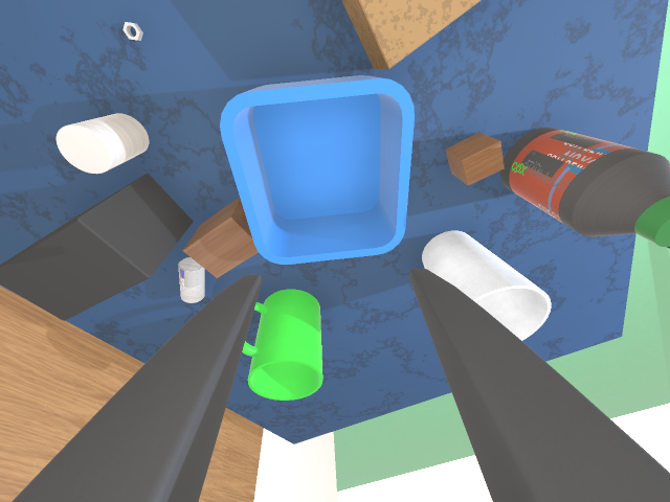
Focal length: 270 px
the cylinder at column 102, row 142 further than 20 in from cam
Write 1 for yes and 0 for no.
0

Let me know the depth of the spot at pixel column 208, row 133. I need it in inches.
The camera is 9.3 in from the spot at pixel column 208, row 133.

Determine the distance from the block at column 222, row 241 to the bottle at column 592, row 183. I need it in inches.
Approximately 11.4 in.

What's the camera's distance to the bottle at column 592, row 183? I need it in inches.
Estimated at 7.3 in.

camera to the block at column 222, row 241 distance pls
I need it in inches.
Approximately 9.5 in.

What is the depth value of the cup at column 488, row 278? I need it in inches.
I'd say 9.0 in.

